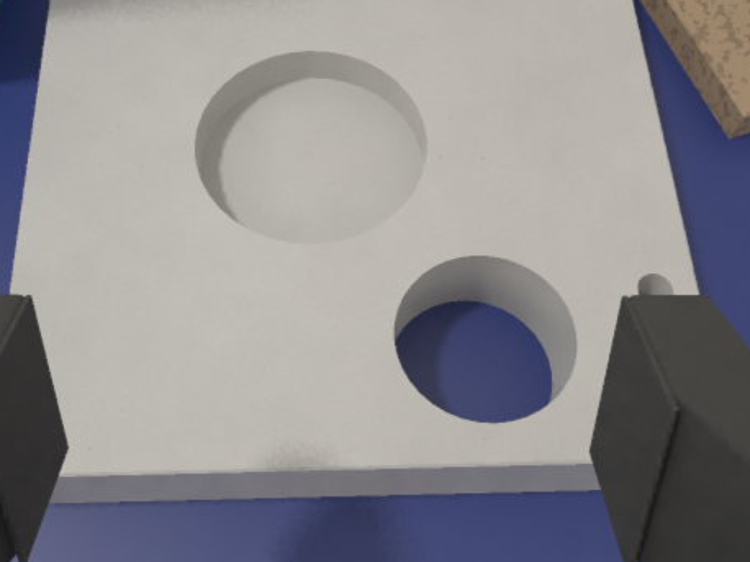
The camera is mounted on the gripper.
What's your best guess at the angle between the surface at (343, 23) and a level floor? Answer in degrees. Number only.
0
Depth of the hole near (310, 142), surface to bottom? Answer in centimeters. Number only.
0.9
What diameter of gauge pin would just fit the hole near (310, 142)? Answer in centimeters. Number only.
4.9
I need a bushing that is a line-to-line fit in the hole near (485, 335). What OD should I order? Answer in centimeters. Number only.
3.4
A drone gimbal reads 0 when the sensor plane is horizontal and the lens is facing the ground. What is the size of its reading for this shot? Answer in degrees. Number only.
27
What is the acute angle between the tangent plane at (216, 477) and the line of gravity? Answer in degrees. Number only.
2
